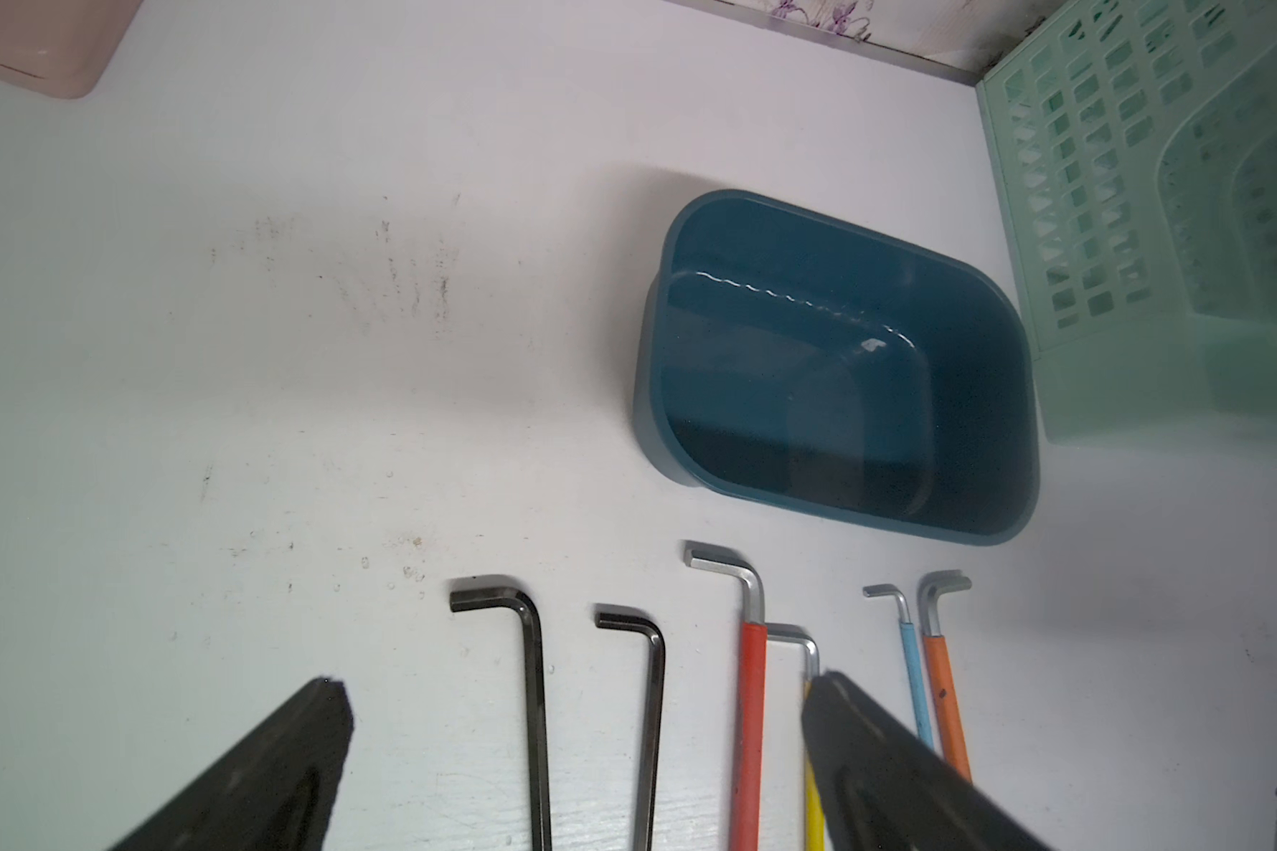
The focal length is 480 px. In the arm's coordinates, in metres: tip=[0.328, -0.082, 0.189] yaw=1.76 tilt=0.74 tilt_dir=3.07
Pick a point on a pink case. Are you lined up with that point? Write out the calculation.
Pink case: at (45, 46)
Going straight down, the gripper lands at: (508, 607)
Offset right in the picture ≈ -0.246 m
Offset up in the picture ≈ 0.265 m
Picture right, in the arm's axes = (cos(yaw), sin(yaw)) = (cos(1.76), sin(1.76)) = (-0.188, 0.982)
Picture up, in the arm's axes = (-sin(yaw), cos(yaw)) = (-0.982, -0.188)
Move = offset right × picture right + offset up × picture up = -0.246 × (-0.188, 0.982) + 0.265 × (-0.982, -0.188) = (-0.214, -0.291) m
Target = tip + move = (0.328, -0.082) + (-0.214, -0.291) = (0.114, -0.373) m
Length of the move = √((-0.214)² + (-0.291)²) = 0.361 m
Lined up (within 0.02 m)? 0.361 ≥ 0.02, so no
